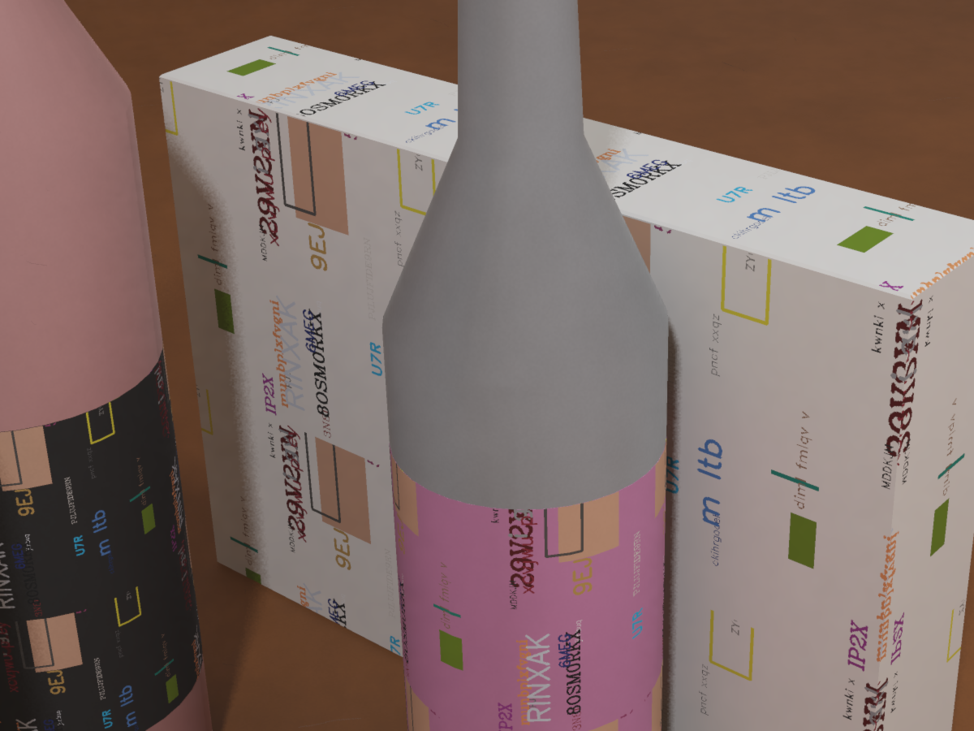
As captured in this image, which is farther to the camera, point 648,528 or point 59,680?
point 59,680

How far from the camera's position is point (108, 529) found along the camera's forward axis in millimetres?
533

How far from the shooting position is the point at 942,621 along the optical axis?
1.778ft

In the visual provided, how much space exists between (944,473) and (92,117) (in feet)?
0.827

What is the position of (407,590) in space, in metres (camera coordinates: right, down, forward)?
(-0.022, 0.062, 0.511)

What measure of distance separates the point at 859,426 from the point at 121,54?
897mm

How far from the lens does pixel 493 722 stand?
1.663 ft

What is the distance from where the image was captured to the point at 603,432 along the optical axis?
1.533ft

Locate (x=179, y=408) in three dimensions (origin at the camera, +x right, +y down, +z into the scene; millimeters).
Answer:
(-139, 20, 831)

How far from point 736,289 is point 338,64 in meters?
0.197

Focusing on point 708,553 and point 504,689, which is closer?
point 504,689

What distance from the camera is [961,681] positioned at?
0.642m

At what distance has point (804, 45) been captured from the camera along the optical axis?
1251 mm

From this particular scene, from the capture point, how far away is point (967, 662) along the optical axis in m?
0.652

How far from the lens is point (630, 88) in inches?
46.66

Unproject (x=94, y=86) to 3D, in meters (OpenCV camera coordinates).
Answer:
(-0.105, -0.075, 0.493)

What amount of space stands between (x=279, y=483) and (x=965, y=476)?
0.852ft

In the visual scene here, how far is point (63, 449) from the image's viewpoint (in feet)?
1.687

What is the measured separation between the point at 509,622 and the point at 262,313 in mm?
193

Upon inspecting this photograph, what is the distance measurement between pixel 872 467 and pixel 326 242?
0.204 m
